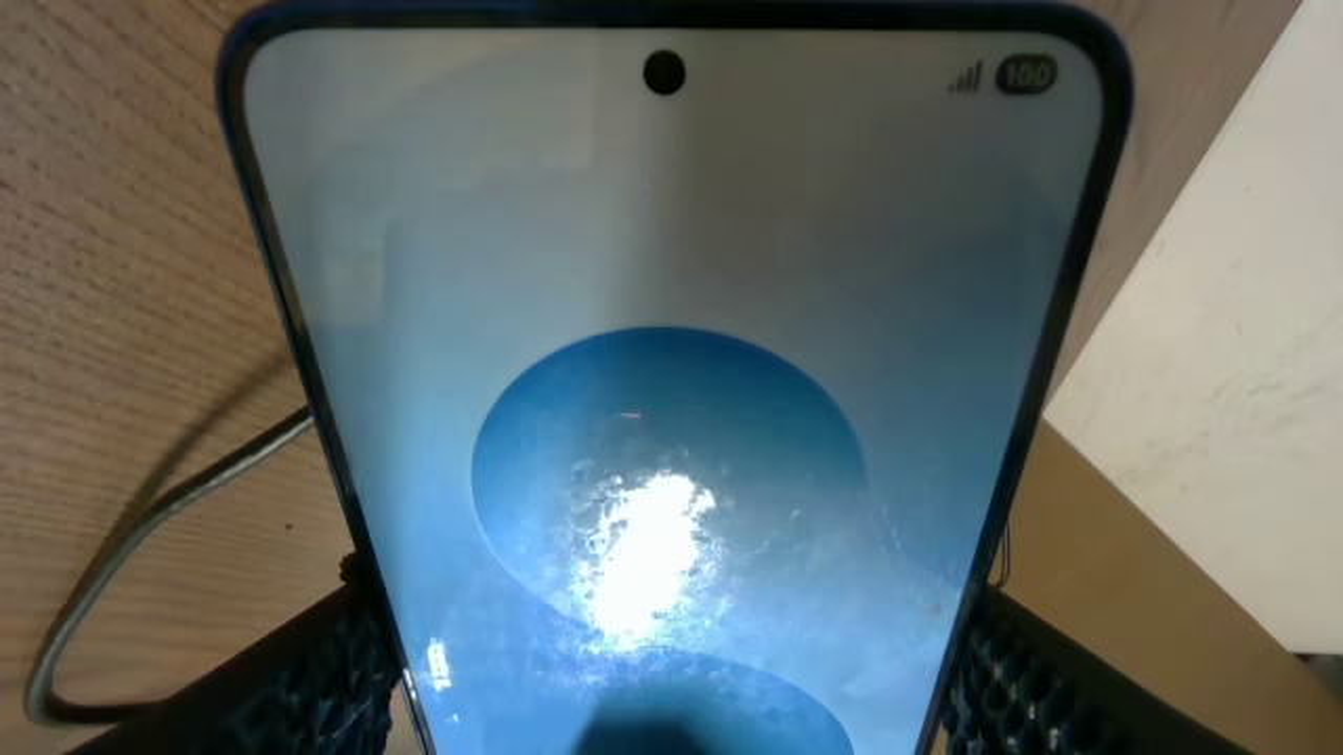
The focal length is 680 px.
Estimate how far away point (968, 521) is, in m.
0.080
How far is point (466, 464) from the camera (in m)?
0.079
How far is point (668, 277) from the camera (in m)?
0.068
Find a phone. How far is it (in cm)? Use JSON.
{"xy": [674, 238], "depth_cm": 6.6}
